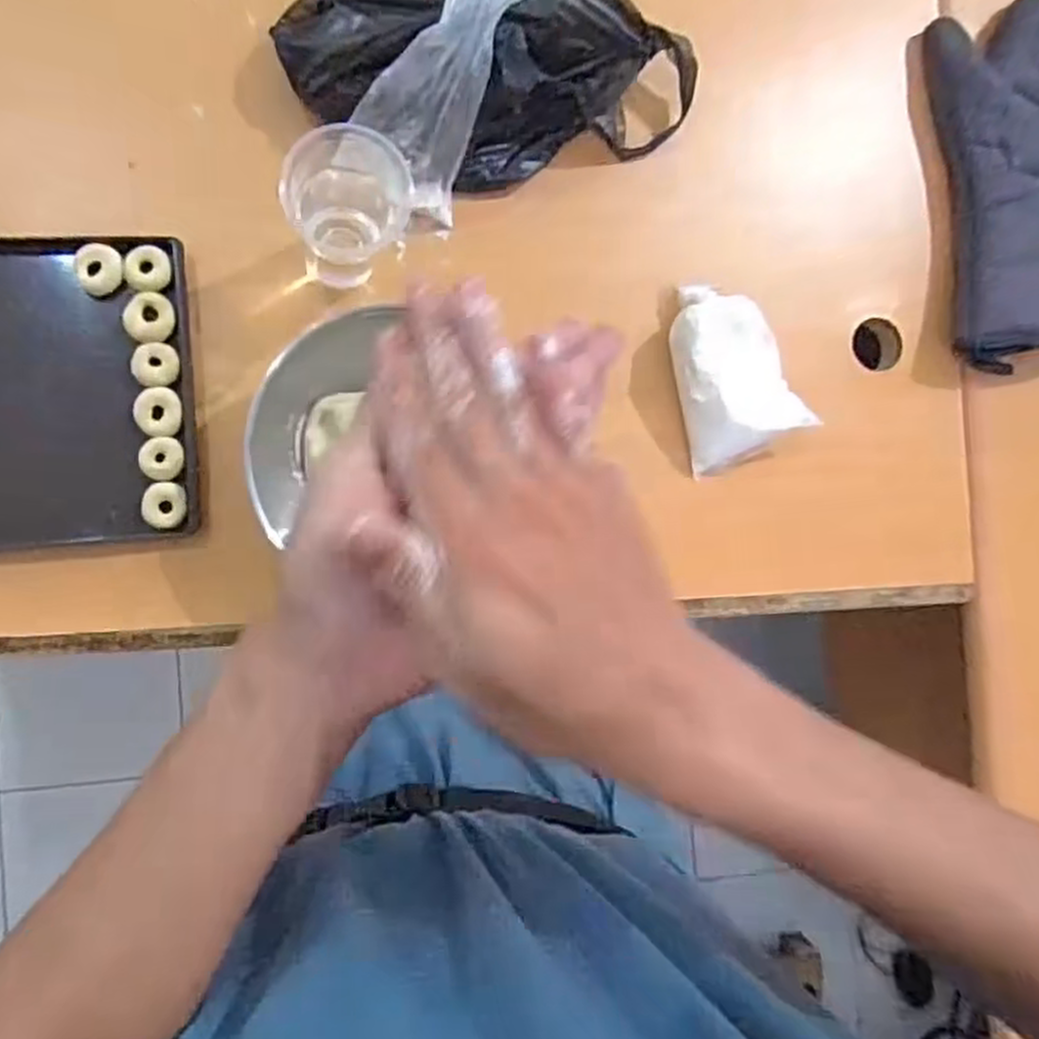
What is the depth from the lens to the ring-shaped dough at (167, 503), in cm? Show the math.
Edge pixels: (164, 481), (164, 531)
Physical size across the line of sight: about 4.0 cm
Apparent size = 531 - 481 = 50 px
Focal length: about 780 px
Distance from the camera = focal length * physical size / apparent size = 780 * 4.0 / 50 = 62.4 cm
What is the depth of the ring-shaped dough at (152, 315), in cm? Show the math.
Edge pixels: (121, 318), (176, 318)
Physical size across the line of sight: about 4.4 cm
Apparent size = 176 - 121 = 55 px
Distance from the camera = focal length * physical size / apparent size = 780 * 4.4 / 55 = 62.4 cm
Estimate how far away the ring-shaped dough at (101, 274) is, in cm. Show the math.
Edge pixels: (98, 243), (98, 298)
Physical size across the line of sight: about 4.4 cm
Apparent size = 298 - 243 = 55 px
Distance from the camera = focal length * physical size / apparent size = 780 * 4.4 / 55 = 62.4 cm
